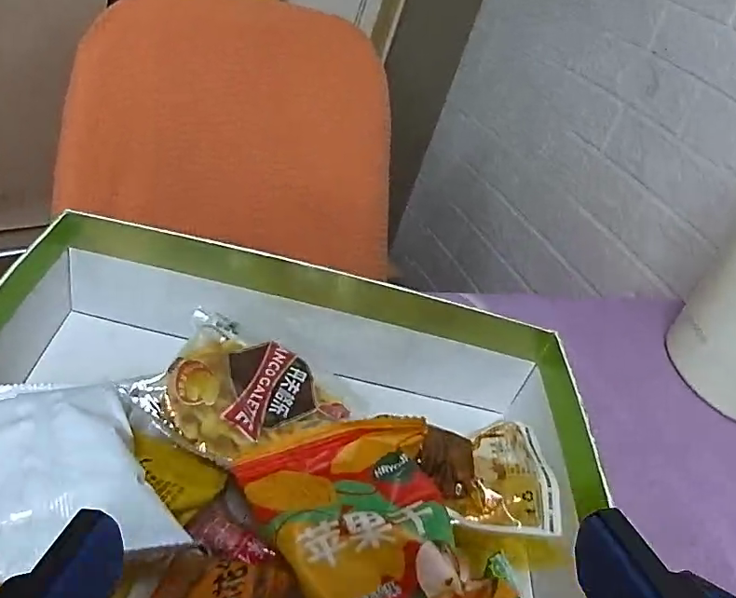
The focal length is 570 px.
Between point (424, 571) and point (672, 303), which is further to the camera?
point (672, 303)

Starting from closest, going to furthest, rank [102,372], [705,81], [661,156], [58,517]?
[58,517] < [102,372] < [705,81] < [661,156]

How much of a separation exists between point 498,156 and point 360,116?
0.333 m

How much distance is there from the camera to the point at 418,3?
86.7 centimetres

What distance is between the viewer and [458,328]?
0.995ft

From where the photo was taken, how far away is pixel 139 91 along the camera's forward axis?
1.630 ft

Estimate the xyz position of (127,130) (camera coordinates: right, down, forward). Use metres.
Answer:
(-0.229, -0.166, 0.503)

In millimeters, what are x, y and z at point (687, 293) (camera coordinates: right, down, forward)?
(353, -12, 567)

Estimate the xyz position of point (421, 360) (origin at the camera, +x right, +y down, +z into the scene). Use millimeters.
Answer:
(30, 34, 317)

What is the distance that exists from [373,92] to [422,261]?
49.4cm

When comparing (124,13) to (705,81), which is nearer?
(124,13)

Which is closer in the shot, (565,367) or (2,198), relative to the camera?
(565,367)

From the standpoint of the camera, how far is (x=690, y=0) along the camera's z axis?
527 mm

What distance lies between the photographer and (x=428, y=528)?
0.586ft

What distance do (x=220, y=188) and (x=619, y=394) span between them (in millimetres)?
418

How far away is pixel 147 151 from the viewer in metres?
0.518

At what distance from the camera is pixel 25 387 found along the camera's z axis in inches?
7.73

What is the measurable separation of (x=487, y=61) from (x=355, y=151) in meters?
0.409

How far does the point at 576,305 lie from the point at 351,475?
1.152 feet

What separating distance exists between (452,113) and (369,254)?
44.6 centimetres

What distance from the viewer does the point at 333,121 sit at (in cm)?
59.6

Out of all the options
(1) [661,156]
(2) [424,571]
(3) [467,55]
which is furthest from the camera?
(3) [467,55]

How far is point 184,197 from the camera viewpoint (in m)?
0.550
